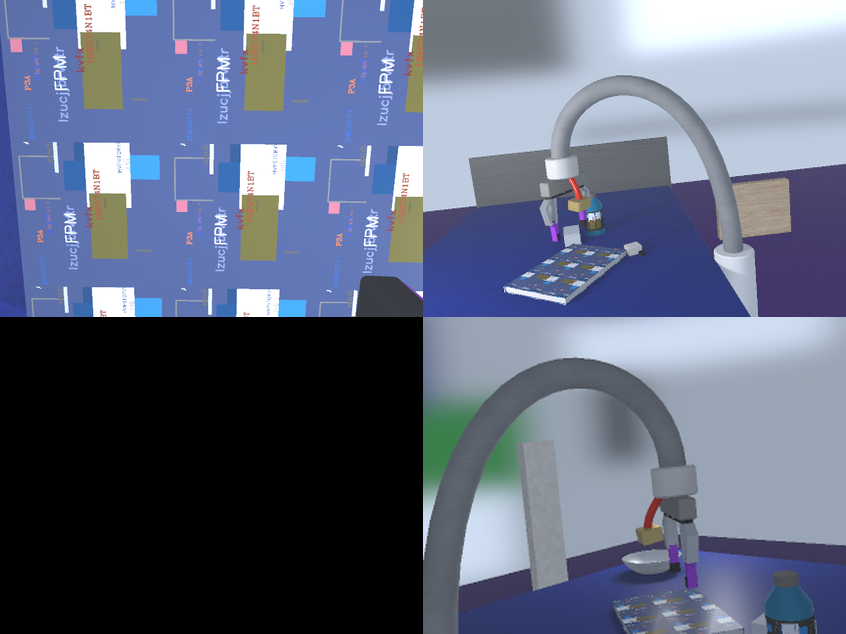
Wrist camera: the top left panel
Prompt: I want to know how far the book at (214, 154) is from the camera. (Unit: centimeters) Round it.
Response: Around 13 centimeters.

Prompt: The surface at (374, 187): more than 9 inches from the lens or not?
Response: no

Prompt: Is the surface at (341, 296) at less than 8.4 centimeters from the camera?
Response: no

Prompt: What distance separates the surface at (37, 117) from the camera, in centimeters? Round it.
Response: Somewhere near 13 centimeters.

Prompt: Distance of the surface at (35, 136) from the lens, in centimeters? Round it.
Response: It's about 13 centimeters away.

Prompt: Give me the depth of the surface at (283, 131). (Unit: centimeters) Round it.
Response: About 13 centimeters.

